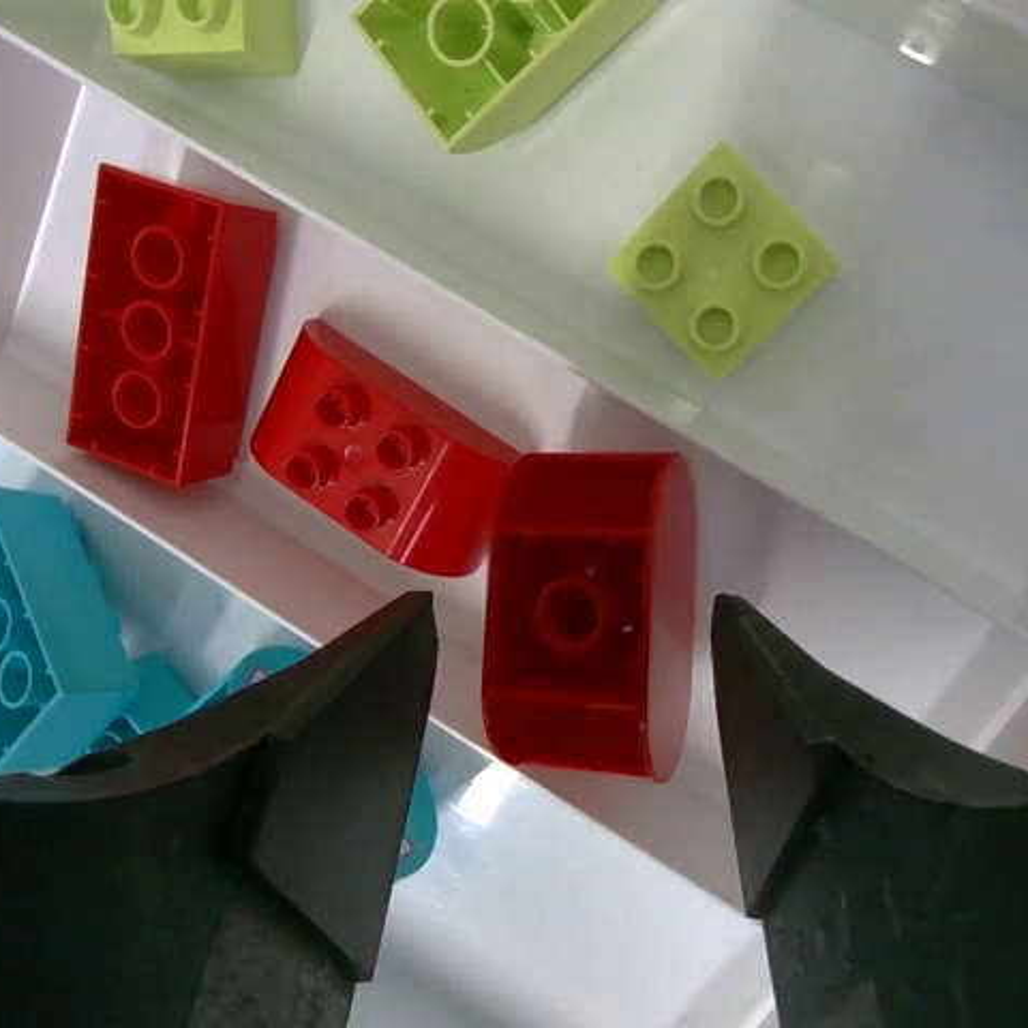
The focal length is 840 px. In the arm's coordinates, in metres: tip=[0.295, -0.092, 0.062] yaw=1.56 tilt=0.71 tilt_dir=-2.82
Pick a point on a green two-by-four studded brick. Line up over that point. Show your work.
Green two-by-four studded brick: at (187, 37)
Where the gripper would land: (572, 613)
Error right in the picture ~ -0.088 m
Error up in the picture ~ 0.108 m
Picture right, in the arm's axes = (cos(yaw), sin(yaw)) = (cos(1.56), sin(1.56)) = (0.011, 1.000)
Picture up, in the arm's axes = (-sin(yaw), cos(yaw)) = (-1.000, 0.011)
Move = error right * picture right + error up * picture up = -0.088 * (0.011, 1.000) + 0.108 * (-1.000, 0.011) = (-0.109, -0.087) m
New position = tip + move = (0.295, -0.092) + (-0.109, -0.087) = (0.186, -0.179) m
Length of the move = sqrt((-0.109)**2 + (-0.087)**2) = 0.139 m
Lined up before moving (within 0.02 m)? 0.139 >= 0.02, so no
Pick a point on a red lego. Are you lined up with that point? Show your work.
Red lego: at (178, 277)
Where the gripper would land: (572, 613)
Error right in the picture ~ -0.091 m
Error up in the picture ~ 0.061 m
Picture right, in the arm's axes = (cos(yaw), sin(yaw)) = (cos(1.56), sin(1.56)) = (0.011, 1.000)
Picture up, in the arm's axes = (-sin(yaw), cos(yaw)) = (-1.000, 0.011)
Move = error right * picture right + error up * picture up = -0.091 * (0.011, 1.000) + 0.061 * (-1.000, 0.011) = (-0.062, -0.090) m
New position = tip + move = (0.295, -0.092) + (-0.062, -0.090) = (0.233, -0.182) m
Length of the move = sqrt((-0.062)**2 + (-0.090)**2) = 0.109 m
Lined up (within 0.02 m)? 0.109 >= 0.02, so no
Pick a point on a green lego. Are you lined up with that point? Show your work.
Green lego: at (724, 262)
Where the gripper would land: (572, 613)
Error right in the picture ~ 0.021 m
Error up in the picture ~ 0.062 m
Picture right, in the arm's axes = (cos(yaw), sin(yaw)) = (cos(1.56), sin(1.56)) = (0.011, 1.000)
Picture up, in the arm's axes = (-sin(yaw), cos(yaw)) = (-1.000, 0.011)
Move = error right * picture right + error up * picture up = 0.021 * (0.011, 1.000) + 0.062 * (-1.000, 0.011) = (-0.062, 0.022) m
New position = tip + move = (0.295, -0.092) + (-0.062, 0.022) = (0.233, -0.070) m
Length of the move = sqrt((-0.062)**2 + 0.022**2) = 0.066 m
Lined up (within 0.02 m)? 0.066 >= 0.02, so no
